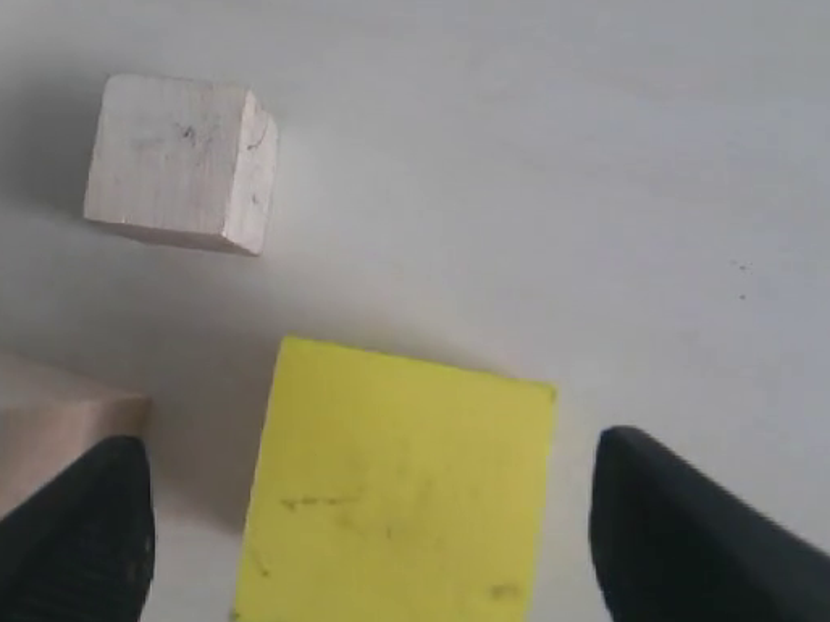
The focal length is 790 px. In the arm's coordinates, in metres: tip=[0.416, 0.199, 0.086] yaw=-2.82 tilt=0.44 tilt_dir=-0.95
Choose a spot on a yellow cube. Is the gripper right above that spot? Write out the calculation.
Yellow cube: at (399, 498)
Spot straight below the gripper: (397, 444)
Gap right in the image ~ 0.001 m
Gap up in the image ~ -0.011 m
Image right, in the arm's axes = (cos(yaw), sin(yaw)) = (cos(-2.82), sin(-2.82)) = (-0.949, -0.316)
Image up, in the arm's axes = (-sin(yaw), cos(yaw)) = (0.316, -0.949)
Move = gap right * image right + gap up * image up = 0.001 * (-0.949, -0.316) + (-0.011) * (0.316, -0.949) = (-0.004, 0.010) m
Target = tip + move = (0.416, 0.199) + (-0.004, 0.010) = (0.412, 0.209) m
Length of the move = sqrt((-0.004)**2 + 0.010**2) = 0.011 m
Lined up (within 0.02 m)? 0.011 < 0.02, so yes
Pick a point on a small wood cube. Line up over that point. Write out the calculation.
Small wood cube: at (188, 151)
Spot straight below the gripper: (397, 444)
Gap right in the image ~ -0.057 m
Gap up in the image ~ 0.069 m
Image right, in the arm's axes = (cos(yaw), sin(yaw)) = (cos(-2.82), sin(-2.82)) = (-0.949, -0.316)
Image up, in the arm's axes = (-sin(yaw), cos(yaw)) = (0.316, -0.949)
Move = gap right * image right + gap up * image up = -0.057 * (-0.949, -0.316) + 0.069 * (0.316, -0.949) = (0.076, -0.047) m
Target = tip + move = (0.416, 0.199) + (0.076, -0.047) = (0.492, 0.152) m
Length of the move = sqrt(0.076**2 + (-0.047)**2) = 0.089 m
Lined up before the move (within 0.02 m)? 0.089 >= 0.02, so no
